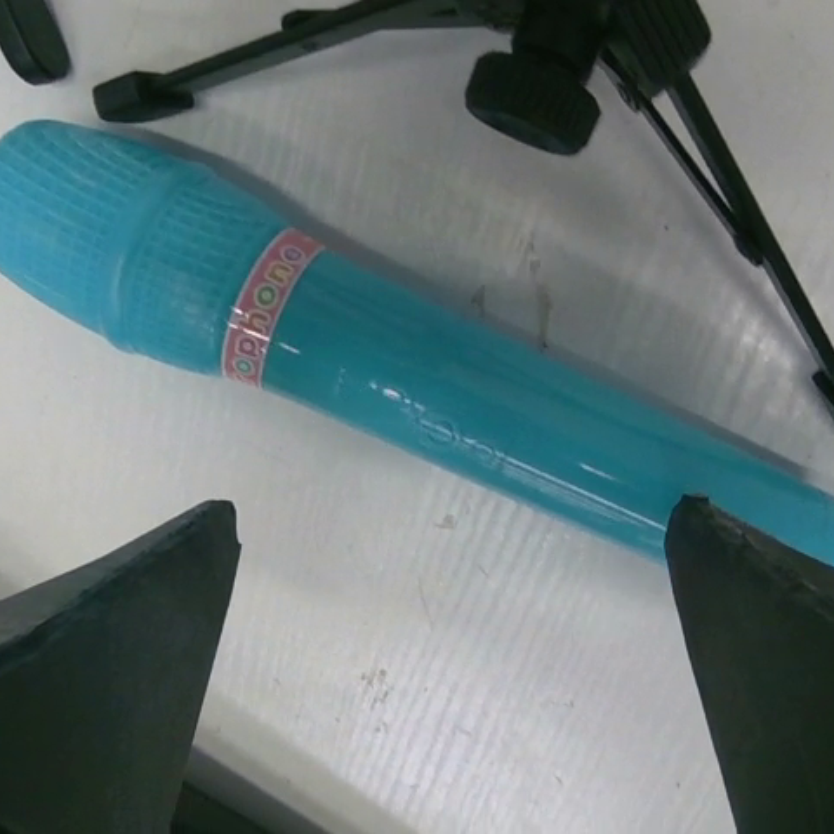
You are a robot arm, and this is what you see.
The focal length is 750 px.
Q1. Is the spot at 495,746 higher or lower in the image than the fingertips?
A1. The spot at 495,746 is lower in the image.

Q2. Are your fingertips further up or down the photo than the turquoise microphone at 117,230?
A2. In the photo, the fingertips appear further down.

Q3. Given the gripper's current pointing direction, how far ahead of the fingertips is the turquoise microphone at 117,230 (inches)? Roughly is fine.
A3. Roughly 2 inches.

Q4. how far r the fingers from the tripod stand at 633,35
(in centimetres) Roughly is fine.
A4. 9 centimetres from the fingertips.

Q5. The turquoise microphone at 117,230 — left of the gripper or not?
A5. Yes

